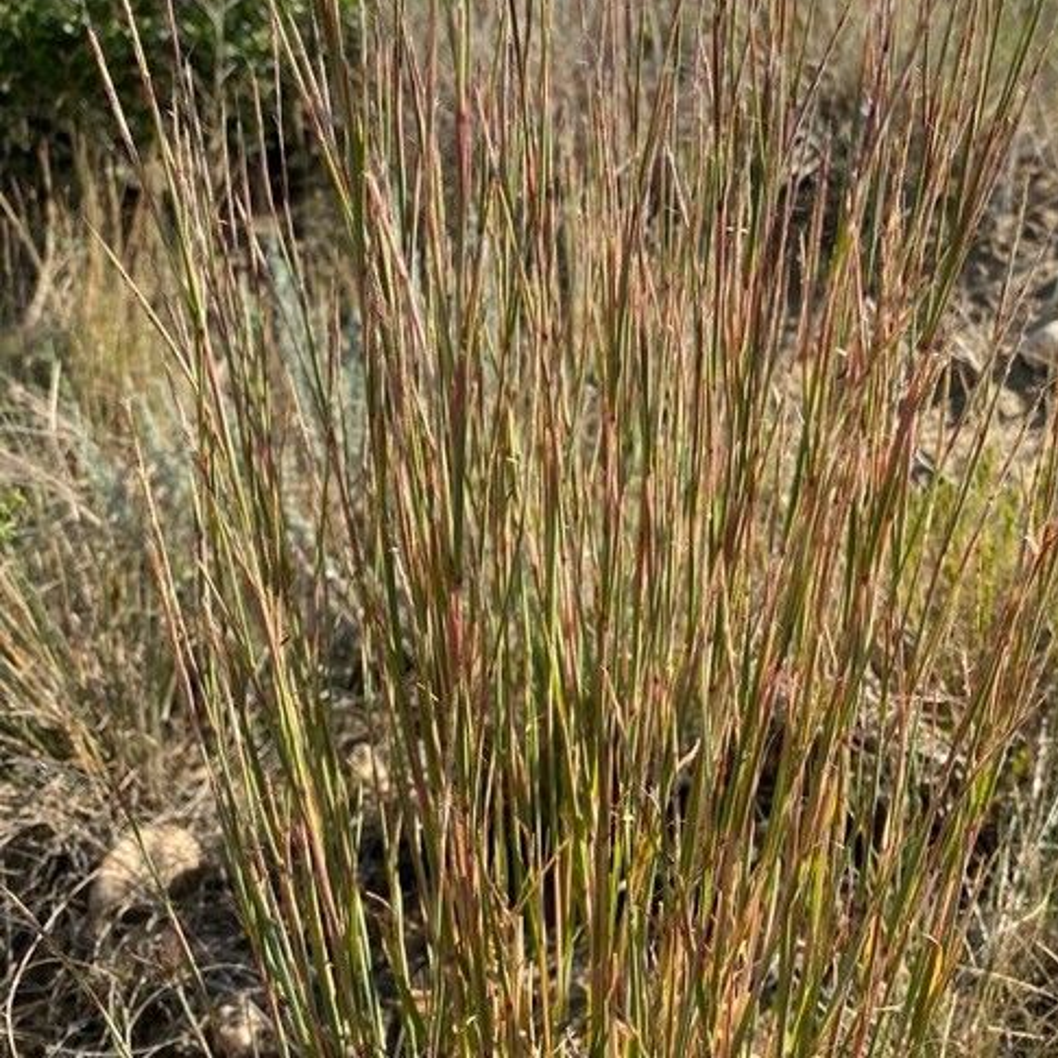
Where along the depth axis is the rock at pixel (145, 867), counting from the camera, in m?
Approximately 1.97m.

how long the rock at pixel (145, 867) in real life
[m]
Approximately 0.10m.

